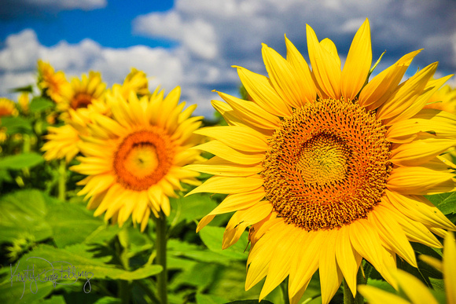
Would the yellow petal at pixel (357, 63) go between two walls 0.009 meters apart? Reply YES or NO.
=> NO
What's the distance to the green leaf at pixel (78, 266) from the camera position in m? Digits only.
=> 0.605
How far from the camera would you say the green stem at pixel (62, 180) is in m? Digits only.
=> 1.276
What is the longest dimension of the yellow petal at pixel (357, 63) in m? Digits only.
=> 0.078
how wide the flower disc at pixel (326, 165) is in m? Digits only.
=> 0.122
